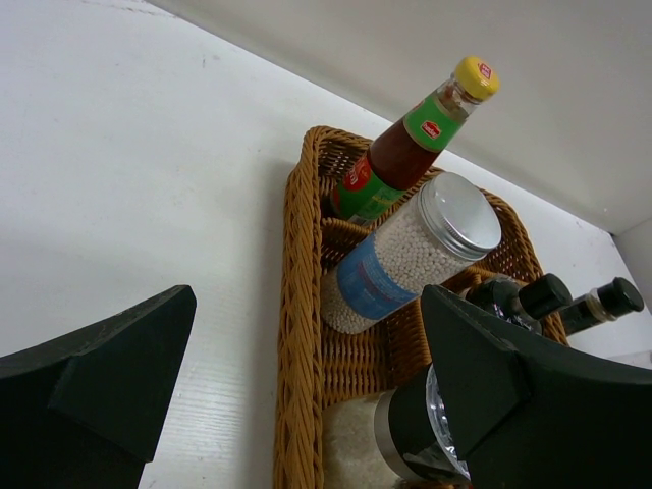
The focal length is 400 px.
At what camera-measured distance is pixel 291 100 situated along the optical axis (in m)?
0.493

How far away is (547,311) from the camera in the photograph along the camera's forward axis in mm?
265

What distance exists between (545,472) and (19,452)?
92 mm

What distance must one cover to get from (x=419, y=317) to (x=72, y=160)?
0.994ft

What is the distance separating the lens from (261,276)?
0.339 meters

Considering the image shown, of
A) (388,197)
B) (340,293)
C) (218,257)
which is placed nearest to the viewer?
(340,293)

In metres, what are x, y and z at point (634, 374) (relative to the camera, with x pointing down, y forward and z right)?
(0.019, 0.062, 0.049)

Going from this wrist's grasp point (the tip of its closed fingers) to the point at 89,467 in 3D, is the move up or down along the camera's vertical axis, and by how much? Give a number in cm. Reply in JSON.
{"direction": "down", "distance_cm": 3.0}

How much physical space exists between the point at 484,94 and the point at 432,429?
22.1 cm

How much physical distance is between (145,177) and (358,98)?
0.351 m

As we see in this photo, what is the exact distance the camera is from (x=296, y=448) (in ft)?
0.735

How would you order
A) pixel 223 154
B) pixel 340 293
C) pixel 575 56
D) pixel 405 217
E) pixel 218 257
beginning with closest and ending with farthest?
1. pixel 405 217
2. pixel 340 293
3. pixel 218 257
4. pixel 223 154
5. pixel 575 56

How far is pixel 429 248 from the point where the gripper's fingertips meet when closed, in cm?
11.9

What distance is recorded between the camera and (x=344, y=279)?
304mm

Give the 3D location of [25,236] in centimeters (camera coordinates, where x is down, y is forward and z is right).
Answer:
(-0.9, 26.5, -19.8)

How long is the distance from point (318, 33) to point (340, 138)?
0.693ft

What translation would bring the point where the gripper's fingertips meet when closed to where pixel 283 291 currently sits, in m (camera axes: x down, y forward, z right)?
(0.018, 0.181, -0.024)

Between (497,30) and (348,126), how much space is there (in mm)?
223

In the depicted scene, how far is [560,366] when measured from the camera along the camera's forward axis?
0.070 metres

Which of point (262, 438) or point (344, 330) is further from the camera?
point (344, 330)

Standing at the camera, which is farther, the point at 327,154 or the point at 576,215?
the point at 576,215

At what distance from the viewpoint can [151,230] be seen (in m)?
0.312

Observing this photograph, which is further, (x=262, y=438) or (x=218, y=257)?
(x=218, y=257)

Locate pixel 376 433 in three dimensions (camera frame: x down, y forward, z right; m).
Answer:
(0.100, 0.215, 0.031)

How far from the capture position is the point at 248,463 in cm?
25.8

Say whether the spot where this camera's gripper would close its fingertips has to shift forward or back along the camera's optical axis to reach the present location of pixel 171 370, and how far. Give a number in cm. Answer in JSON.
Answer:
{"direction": "back", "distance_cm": 2.0}

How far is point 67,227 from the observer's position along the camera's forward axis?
28.2 centimetres
